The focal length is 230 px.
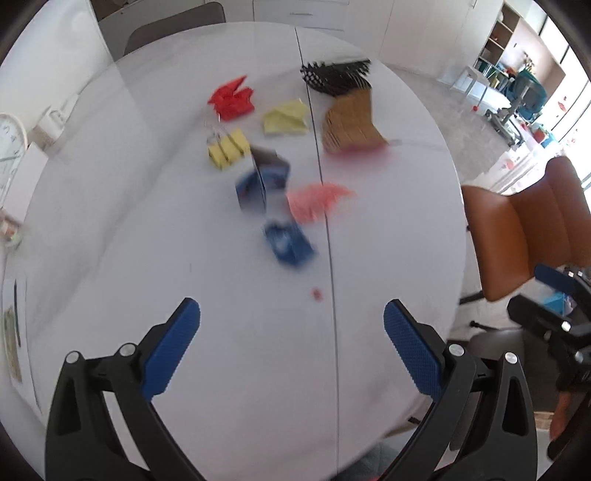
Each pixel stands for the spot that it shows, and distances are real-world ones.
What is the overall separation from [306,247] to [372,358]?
0.137 meters

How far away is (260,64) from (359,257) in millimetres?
438

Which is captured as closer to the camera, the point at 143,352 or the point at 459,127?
the point at 143,352

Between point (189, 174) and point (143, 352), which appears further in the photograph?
point (189, 174)

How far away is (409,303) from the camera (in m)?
0.223

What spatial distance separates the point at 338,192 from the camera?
243 millimetres

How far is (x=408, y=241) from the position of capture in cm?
24.8

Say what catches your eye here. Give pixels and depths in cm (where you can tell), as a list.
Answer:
- white round table [147, 229]: 24.7 cm
- red wrapper [232, 99]: 27.7 cm
- grey chair [173, 22]
- pink scrap [313, 202]: 25.1 cm
- yellow paper [286, 118]: 28.8 cm

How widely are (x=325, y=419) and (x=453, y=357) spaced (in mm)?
192

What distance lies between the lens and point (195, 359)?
0.657 feet

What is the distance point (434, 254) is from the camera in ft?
0.796

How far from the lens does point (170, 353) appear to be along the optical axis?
0.073 m

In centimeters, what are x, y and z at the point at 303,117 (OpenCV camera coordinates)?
(1.7, -16.9, 27.6)

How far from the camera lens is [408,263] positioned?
238 mm

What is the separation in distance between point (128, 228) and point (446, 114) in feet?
7.803

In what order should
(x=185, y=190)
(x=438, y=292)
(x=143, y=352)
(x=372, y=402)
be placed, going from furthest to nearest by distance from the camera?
(x=185, y=190)
(x=438, y=292)
(x=372, y=402)
(x=143, y=352)

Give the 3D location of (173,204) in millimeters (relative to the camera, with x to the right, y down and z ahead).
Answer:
(-149, -47, 258)

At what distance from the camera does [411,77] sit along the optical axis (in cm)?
163.1
